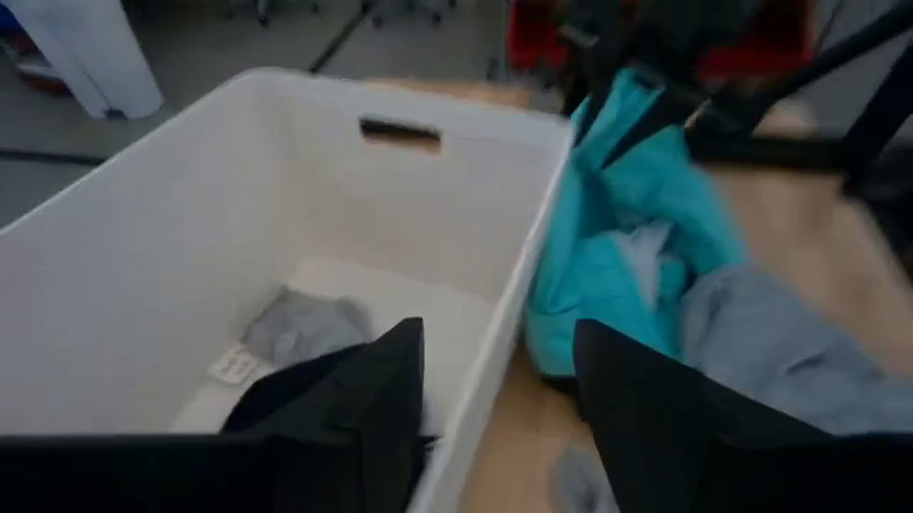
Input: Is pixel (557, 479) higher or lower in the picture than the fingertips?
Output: In the picture, pixel (557, 479) appears lower than the fingertips.
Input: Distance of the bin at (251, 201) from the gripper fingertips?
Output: That's about 15.9 inches.
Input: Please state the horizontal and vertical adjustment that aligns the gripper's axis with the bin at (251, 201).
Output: It's 8.4 inches left and 1.7 inches down in the gripper's frame.
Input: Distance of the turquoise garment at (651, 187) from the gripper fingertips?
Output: That's about 15.5 inches.
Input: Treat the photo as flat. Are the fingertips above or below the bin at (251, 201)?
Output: In the photo, the fingertips are below the bin at (251, 201).
